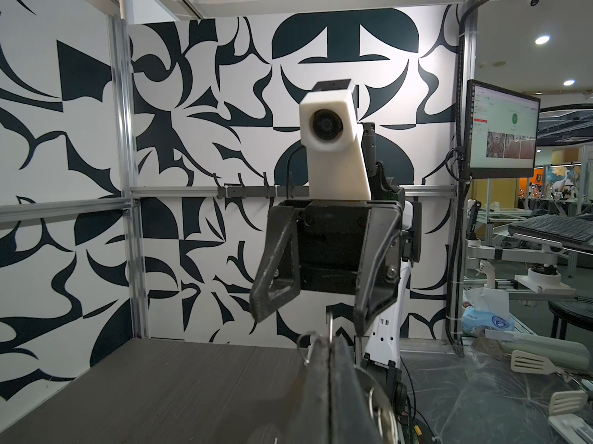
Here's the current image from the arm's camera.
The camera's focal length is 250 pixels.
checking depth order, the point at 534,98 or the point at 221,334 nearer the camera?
the point at 534,98
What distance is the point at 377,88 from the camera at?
roughly 0.682 metres
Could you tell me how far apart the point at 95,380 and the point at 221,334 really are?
roughly 0.312 metres
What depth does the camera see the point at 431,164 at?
roughly 0.671 metres
